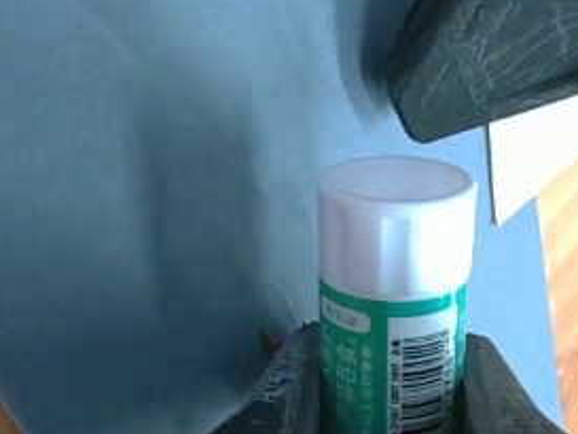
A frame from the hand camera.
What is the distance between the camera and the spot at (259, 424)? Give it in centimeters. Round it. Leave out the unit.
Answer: 10
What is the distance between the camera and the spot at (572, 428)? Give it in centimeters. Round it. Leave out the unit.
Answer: 25
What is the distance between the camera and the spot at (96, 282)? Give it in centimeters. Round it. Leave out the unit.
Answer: 12
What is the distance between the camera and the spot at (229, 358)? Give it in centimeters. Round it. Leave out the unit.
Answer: 14
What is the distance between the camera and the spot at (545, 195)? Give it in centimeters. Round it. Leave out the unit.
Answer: 20
